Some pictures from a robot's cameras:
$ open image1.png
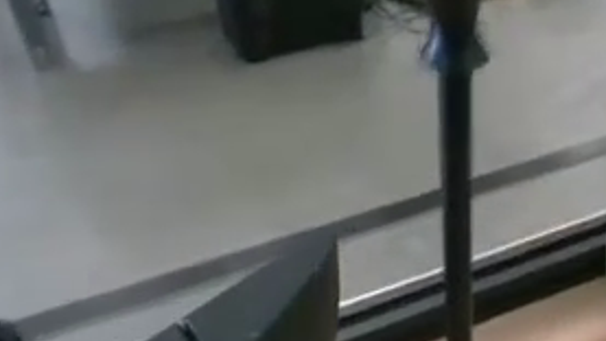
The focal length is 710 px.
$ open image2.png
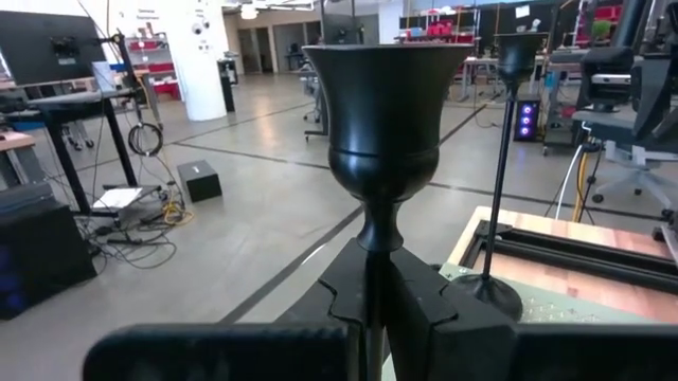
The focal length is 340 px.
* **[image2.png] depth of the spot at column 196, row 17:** 16.8 ft.
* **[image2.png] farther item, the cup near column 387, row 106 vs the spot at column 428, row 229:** The spot at column 428, row 229.
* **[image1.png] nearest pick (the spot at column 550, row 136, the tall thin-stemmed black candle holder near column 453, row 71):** The tall thin-stemmed black candle holder near column 453, row 71.
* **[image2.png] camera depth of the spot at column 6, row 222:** 5.6 ft.
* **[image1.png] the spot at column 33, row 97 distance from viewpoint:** 8.4 ft.
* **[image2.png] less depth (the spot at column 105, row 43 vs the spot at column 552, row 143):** The spot at column 105, row 43.
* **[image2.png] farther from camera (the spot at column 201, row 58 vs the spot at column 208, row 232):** The spot at column 201, row 58.
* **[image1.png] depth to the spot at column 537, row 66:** 7.4 ft.
